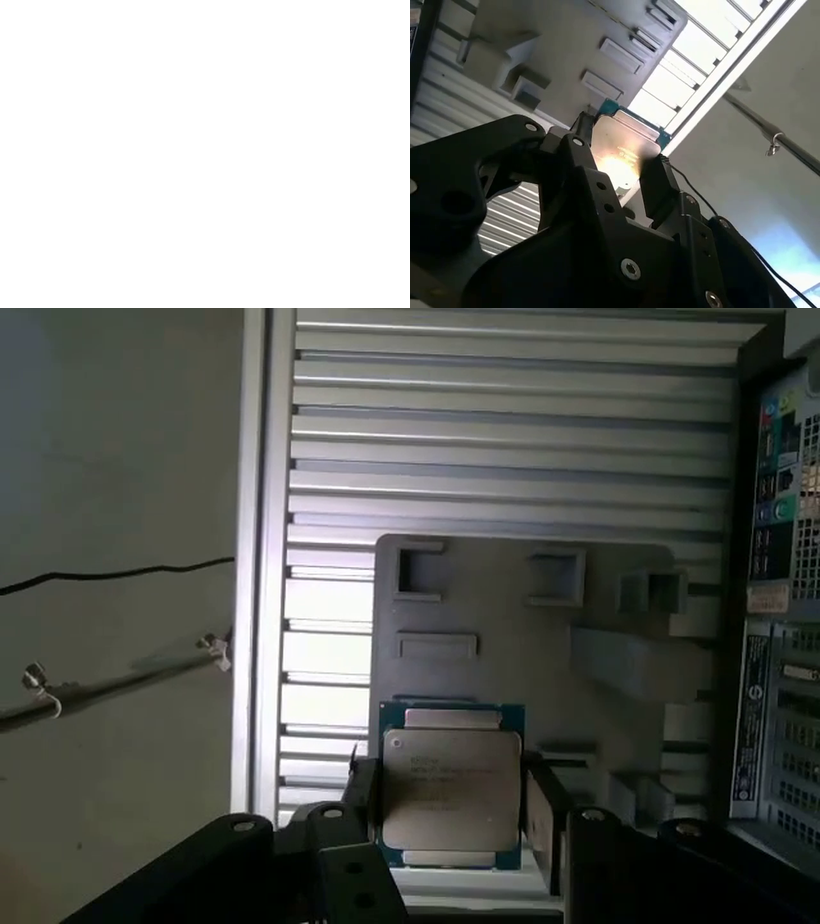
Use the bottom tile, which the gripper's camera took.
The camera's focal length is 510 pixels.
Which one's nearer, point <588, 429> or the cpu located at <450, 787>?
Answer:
The cpu located at <450, 787>.
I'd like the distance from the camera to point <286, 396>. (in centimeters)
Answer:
~37.1 cm.
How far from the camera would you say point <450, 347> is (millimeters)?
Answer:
~367 mm.
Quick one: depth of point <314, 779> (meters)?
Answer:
~0.384 m.
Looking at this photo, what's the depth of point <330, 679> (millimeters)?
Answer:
~380 mm.
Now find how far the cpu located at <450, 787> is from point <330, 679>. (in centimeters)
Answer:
~23.6 cm.
